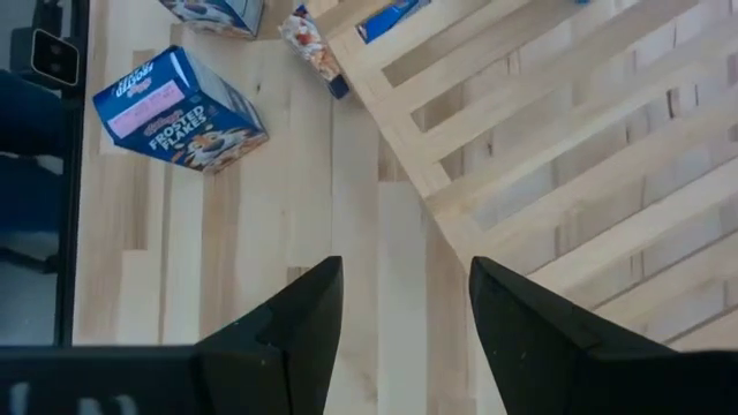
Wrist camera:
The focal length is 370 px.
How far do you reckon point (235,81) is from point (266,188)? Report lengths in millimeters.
about 115 mm

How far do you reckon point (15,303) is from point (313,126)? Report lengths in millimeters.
about 1565 mm

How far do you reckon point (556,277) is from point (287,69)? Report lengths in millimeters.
about 310 mm

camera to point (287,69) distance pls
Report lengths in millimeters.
about 366 mm

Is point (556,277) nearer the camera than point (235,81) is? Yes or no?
yes

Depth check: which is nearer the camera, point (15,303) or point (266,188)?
point (266,188)

